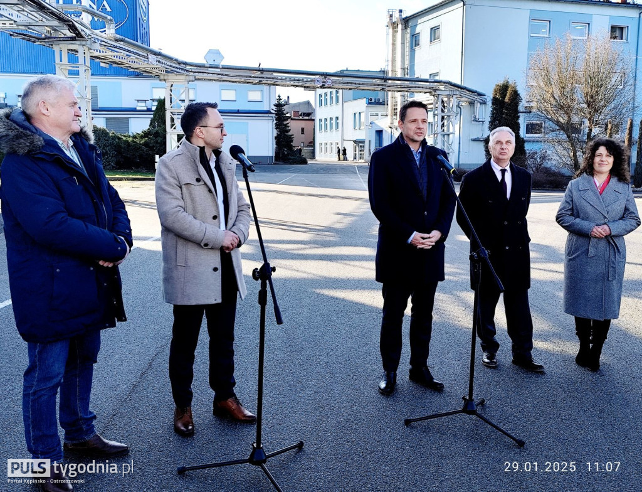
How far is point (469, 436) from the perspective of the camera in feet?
12.7

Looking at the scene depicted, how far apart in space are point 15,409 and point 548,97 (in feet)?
102

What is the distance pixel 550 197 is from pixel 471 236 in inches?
770

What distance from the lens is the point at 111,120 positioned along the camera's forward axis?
168ft

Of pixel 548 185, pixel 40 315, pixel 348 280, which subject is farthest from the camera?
pixel 548 185

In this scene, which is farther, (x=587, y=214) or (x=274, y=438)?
(x=587, y=214)

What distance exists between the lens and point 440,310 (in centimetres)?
698

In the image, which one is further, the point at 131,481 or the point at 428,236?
the point at 428,236

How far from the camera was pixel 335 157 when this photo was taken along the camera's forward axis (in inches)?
3066

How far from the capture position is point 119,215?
363cm

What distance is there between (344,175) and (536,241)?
88.6 ft

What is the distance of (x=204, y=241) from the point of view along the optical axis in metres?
3.75

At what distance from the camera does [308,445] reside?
374 cm

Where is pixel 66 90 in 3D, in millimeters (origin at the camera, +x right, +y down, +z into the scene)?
(-1338, -818, 3209)

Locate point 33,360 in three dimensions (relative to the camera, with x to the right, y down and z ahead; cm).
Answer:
(-151, 60, 321)

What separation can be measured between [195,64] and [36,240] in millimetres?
23079

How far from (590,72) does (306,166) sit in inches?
1005

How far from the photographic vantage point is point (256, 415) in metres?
4.17

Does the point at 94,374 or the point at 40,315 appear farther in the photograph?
the point at 94,374

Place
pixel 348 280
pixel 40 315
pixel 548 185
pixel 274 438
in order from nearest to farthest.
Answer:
1. pixel 40 315
2. pixel 274 438
3. pixel 348 280
4. pixel 548 185

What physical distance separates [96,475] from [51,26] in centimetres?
1658

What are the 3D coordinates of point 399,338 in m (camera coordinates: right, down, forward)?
(0.60, 0.71, 4.68)

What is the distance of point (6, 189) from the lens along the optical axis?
3.06 m
